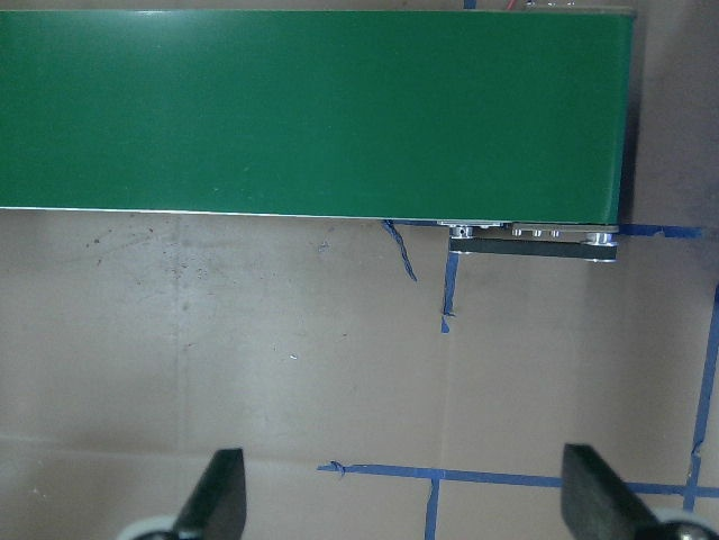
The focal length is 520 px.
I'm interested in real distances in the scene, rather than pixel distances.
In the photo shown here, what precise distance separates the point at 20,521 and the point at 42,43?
46.0 centimetres

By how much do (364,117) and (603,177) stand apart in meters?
0.183

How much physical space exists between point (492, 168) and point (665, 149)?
0.175 metres

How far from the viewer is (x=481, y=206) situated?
1.291 ft

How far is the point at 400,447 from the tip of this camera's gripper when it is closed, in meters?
0.353

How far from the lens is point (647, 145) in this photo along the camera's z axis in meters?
0.447

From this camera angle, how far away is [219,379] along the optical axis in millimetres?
497

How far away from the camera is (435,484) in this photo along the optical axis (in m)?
0.497

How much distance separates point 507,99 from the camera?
1.261ft

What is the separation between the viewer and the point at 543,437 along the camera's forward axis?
48.5 cm

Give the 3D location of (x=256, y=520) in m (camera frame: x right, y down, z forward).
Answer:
(-0.103, 0.245, 0.512)

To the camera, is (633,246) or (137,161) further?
(633,246)

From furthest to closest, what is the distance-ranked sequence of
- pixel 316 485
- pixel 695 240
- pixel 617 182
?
pixel 316 485, pixel 695 240, pixel 617 182

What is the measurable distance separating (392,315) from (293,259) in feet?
0.342

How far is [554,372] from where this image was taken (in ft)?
1.566

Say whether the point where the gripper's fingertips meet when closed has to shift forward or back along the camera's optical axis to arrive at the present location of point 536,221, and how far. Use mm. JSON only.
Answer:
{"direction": "forward", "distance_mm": 233}

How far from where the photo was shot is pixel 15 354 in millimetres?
505

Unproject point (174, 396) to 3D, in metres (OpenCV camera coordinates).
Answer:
(-0.180, 0.121, 0.501)

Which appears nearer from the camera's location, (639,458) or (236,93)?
(236,93)

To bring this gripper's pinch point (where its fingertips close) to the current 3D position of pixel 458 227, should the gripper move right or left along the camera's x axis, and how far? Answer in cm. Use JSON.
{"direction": "right", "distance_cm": 6.5}

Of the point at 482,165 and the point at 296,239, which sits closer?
the point at 482,165

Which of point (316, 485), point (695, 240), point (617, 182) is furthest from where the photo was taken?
point (316, 485)

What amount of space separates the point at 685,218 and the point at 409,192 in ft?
0.830

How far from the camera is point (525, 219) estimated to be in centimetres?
39.3

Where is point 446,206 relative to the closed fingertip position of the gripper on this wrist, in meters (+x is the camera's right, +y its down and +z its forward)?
(0.052, -0.106, 0.235)

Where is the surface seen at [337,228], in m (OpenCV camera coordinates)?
(-0.022, -0.037, 0.473)

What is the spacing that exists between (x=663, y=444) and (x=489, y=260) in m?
0.236
